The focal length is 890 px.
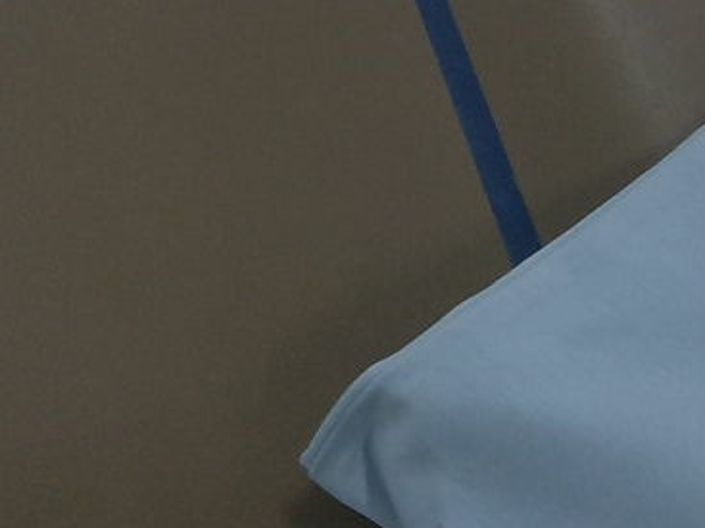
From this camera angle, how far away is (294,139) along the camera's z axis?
28.4 centimetres

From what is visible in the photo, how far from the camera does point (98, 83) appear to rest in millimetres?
299

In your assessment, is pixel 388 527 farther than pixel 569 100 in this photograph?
No

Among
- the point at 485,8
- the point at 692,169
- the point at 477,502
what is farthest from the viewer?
the point at 485,8

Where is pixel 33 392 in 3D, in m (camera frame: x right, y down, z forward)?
(-0.093, 0.037, 0.269)

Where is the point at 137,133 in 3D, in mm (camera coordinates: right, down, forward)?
(-70, -43, 291)

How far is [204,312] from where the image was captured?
0.884 feet

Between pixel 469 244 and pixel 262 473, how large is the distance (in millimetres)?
88

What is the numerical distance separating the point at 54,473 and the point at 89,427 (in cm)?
1.5

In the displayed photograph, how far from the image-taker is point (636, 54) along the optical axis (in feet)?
0.908

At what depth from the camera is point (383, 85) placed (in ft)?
0.937

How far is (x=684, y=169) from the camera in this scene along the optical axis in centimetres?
26.2

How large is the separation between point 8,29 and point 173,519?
0.582ft

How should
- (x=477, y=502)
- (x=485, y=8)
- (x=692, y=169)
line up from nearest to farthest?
(x=477, y=502), (x=692, y=169), (x=485, y=8)

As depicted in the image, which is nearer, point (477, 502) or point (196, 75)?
point (477, 502)

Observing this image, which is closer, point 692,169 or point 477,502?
point 477,502

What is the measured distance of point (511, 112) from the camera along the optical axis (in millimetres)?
277

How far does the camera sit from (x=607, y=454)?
0.790 feet

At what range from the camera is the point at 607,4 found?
0.284m

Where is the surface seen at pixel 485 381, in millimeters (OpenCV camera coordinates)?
(36, 32, 246)

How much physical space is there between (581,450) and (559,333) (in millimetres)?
32

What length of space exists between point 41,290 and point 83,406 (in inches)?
1.55

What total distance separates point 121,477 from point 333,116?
0.409 ft
